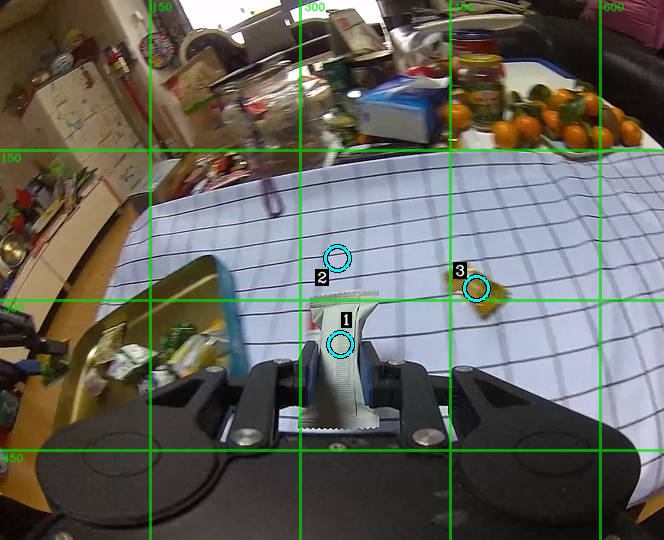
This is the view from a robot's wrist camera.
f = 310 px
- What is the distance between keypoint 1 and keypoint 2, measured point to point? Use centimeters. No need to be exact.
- approximately 19 cm
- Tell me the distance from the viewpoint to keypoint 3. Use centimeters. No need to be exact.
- approximately 23 cm
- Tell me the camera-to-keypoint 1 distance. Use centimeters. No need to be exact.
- approximately 14 cm
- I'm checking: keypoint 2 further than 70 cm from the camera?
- nope
